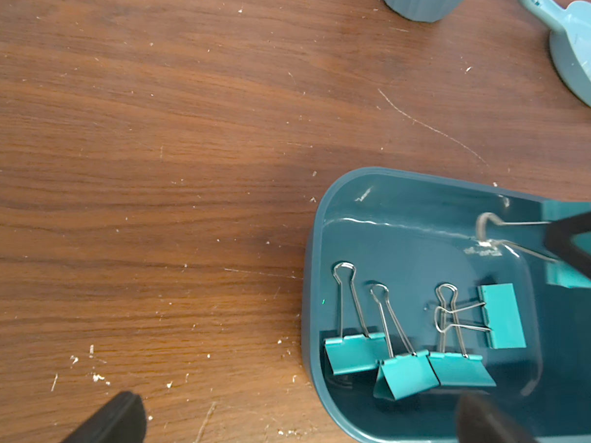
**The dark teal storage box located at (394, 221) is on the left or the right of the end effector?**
right

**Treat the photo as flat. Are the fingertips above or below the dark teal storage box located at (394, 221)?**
below

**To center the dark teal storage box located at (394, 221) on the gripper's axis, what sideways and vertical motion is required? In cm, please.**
right: 9.0 cm; down: 5.7 cm

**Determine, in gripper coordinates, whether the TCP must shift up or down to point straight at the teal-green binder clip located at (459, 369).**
down

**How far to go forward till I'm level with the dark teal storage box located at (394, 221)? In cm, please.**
19.8 cm

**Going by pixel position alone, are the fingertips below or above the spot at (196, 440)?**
above

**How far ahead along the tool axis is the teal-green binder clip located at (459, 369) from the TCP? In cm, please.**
11.9 cm

